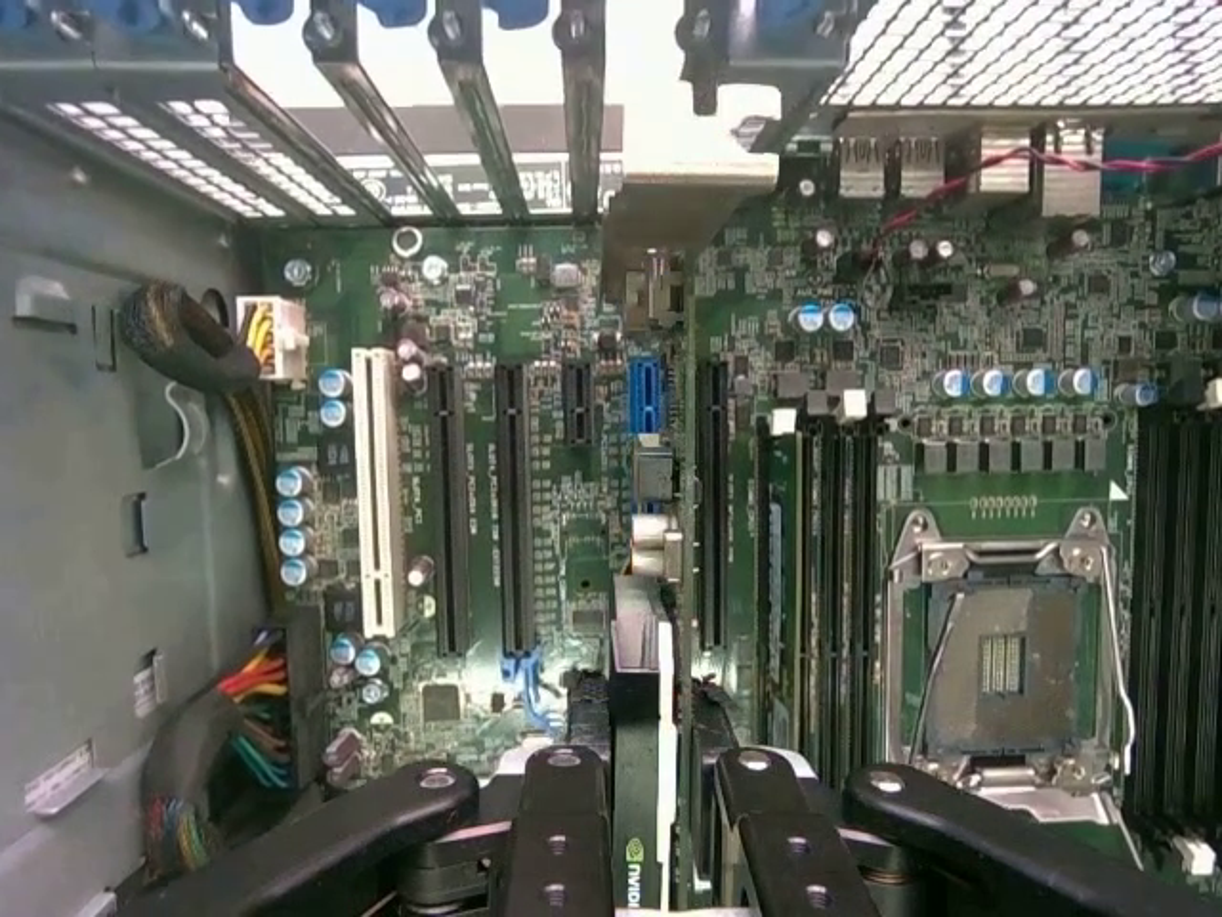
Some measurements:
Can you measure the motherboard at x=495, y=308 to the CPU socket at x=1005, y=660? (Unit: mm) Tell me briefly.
The 3D distance between the motherboard at x=495, y=308 and the CPU socket at x=1005, y=660 comes to 200 mm.
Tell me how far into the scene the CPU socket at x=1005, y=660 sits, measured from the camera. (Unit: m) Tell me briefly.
The z-distance from the camera to the CPU socket at x=1005, y=660 is 0.244 m.
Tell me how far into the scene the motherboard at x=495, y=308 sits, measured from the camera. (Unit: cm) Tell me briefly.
Measured from the camera, the motherboard at x=495, y=308 is 23.2 cm away.
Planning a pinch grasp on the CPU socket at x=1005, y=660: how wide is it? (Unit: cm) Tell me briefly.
The real width of the CPU socket at x=1005, y=660 is roughly 7.8 cm.
